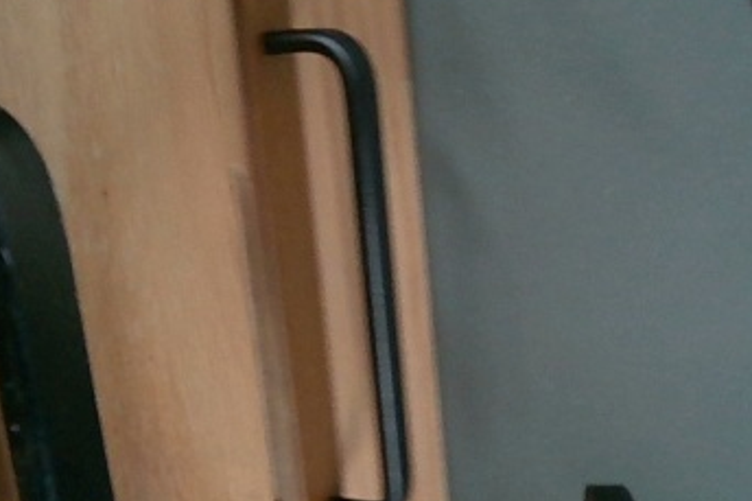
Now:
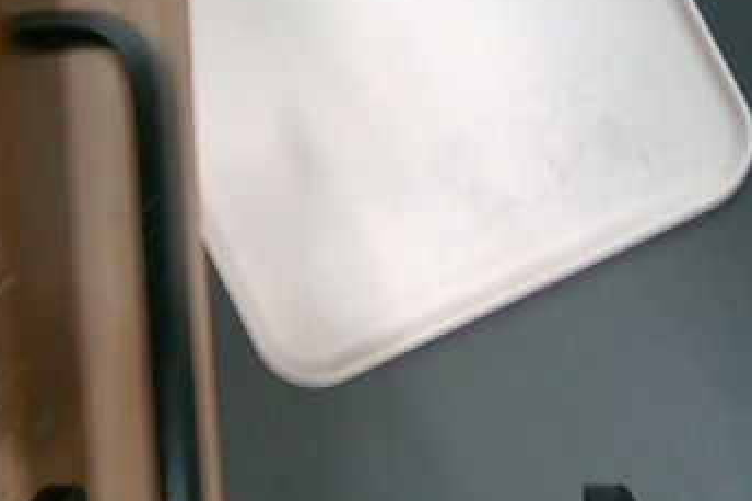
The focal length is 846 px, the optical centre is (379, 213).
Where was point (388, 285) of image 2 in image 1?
out of view
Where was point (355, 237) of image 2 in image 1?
out of view
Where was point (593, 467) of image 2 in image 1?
out of view
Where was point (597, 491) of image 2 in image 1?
on the gripper
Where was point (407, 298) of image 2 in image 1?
out of view
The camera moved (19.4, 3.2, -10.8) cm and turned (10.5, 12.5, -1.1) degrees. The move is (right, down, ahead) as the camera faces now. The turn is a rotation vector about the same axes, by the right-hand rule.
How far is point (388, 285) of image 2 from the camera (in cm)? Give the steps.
Same point in image 1: out of view, so can't triangulate
Depth by eye ≈ 44.5 cm
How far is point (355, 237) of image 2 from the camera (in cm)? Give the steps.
Same point in image 1: out of view, so can't triangulate
Depth by eye ≈ 44.7 cm
